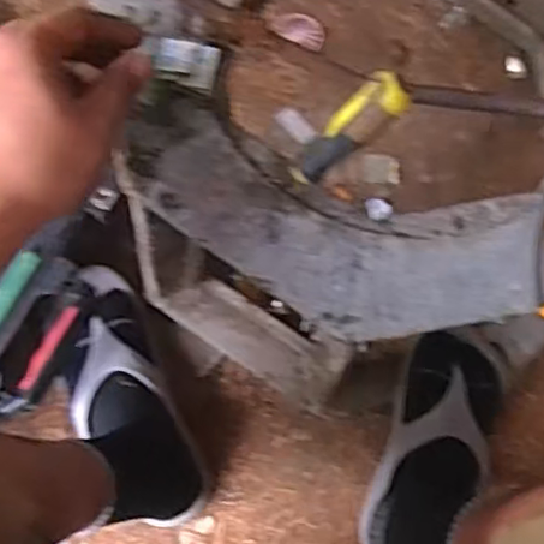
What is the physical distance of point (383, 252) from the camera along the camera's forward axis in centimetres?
46.0

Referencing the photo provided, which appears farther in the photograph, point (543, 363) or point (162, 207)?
point (543, 363)

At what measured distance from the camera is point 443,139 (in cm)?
83.3

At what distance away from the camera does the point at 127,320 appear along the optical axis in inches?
30.37

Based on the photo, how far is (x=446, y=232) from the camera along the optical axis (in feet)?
1.530

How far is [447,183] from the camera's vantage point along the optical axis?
2.729ft

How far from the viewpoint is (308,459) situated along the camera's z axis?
2.616 feet

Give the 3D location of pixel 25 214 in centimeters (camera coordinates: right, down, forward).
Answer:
(-10.8, -2.5, 35.6)

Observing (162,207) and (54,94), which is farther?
(162,207)

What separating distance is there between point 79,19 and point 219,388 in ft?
1.612

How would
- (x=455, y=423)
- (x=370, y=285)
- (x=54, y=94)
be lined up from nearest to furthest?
(x=54, y=94) → (x=370, y=285) → (x=455, y=423)

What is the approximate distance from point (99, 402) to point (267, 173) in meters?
0.374

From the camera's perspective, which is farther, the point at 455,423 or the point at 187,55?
the point at 455,423

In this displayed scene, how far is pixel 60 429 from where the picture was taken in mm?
812

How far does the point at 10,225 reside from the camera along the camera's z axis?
351mm

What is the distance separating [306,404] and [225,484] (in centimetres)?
12.8

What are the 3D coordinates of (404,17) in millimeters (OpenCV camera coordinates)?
(145, -274, 846)

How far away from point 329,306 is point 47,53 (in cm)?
20.1

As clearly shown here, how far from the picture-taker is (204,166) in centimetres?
47.3

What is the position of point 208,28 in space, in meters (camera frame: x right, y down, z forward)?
(-0.037, -0.148, 0.487)

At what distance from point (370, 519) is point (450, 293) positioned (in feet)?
1.246

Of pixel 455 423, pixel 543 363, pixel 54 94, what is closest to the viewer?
pixel 54 94

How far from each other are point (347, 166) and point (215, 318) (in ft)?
0.697
